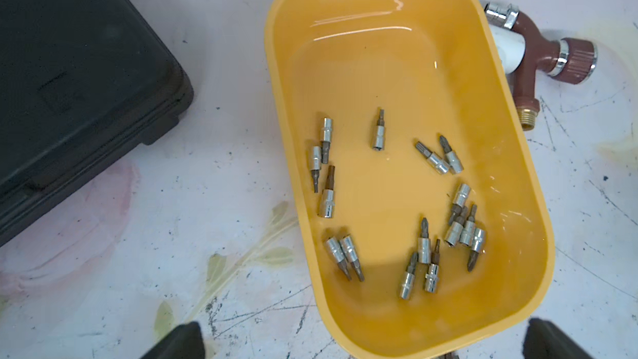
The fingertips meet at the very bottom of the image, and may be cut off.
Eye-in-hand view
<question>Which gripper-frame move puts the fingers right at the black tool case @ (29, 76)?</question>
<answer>7.4 in left, 1.3 in up and 5.0 in forward in the gripper frame.</answer>
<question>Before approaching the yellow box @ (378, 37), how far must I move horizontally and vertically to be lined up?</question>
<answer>Just 0.5 in right and 1.2 in up.</answer>
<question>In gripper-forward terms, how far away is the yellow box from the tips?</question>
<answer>Approximately 9.9 in.</answer>
